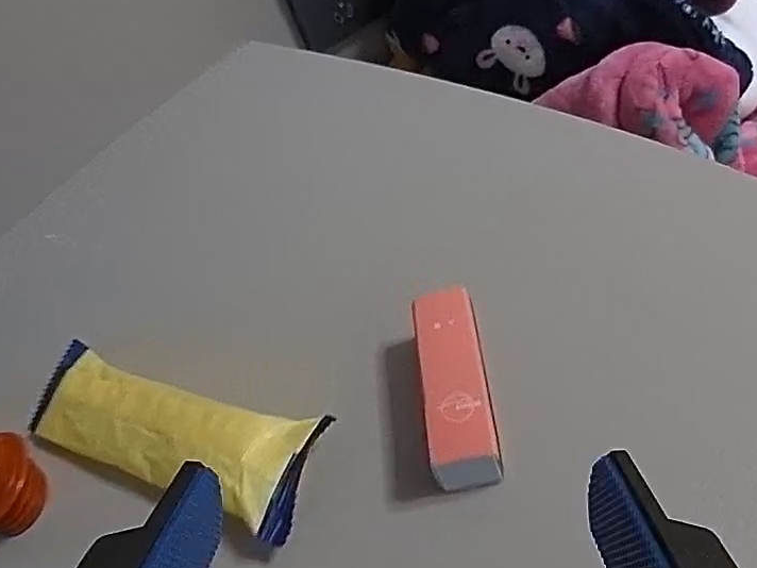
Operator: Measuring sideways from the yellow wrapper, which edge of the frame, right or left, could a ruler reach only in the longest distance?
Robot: Right.
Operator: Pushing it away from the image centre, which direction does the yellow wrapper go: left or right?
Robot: Left.
